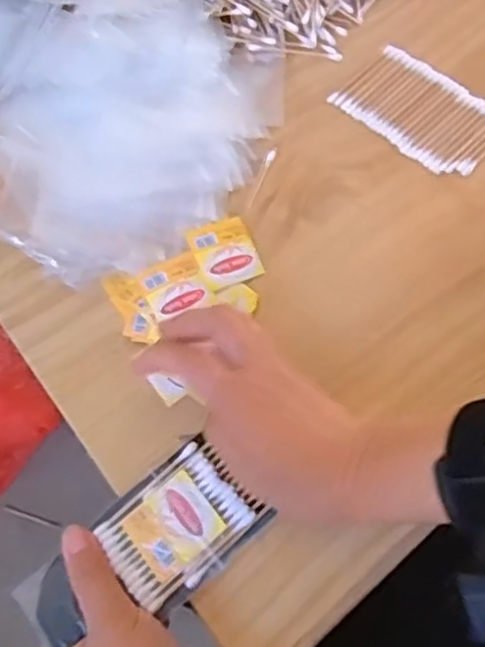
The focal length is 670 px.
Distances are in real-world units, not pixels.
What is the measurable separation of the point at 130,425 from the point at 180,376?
60 mm

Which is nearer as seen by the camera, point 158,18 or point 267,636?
point 267,636

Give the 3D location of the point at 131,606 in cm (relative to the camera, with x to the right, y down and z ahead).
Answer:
(-5.5, 13.8, 35.2)

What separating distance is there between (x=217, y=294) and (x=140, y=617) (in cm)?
18.0

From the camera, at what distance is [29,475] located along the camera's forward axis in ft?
3.073

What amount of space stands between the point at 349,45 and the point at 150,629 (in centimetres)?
40.9

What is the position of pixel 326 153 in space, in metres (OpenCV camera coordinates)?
(0.059, -0.120, 0.466)

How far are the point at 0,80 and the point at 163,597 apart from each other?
36.6cm

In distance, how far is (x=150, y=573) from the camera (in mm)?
364

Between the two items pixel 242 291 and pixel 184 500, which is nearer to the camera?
pixel 184 500

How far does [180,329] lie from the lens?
1.221 ft

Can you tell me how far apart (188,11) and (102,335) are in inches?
9.26

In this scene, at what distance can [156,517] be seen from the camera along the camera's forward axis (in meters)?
0.376

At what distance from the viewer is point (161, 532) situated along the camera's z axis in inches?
14.61

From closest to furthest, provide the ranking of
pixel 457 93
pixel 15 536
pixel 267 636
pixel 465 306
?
pixel 267 636, pixel 465 306, pixel 457 93, pixel 15 536

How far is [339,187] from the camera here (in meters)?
0.452

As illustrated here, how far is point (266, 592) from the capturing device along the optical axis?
369mm

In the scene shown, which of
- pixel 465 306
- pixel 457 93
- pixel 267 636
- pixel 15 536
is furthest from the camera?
pixel 15 536

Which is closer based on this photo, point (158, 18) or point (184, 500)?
point (184, 500)

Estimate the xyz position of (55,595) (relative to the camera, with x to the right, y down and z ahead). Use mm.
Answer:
(-97, 138, 367)

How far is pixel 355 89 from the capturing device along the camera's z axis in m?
0.483

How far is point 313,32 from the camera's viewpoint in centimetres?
48.7

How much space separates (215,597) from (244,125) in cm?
28.5
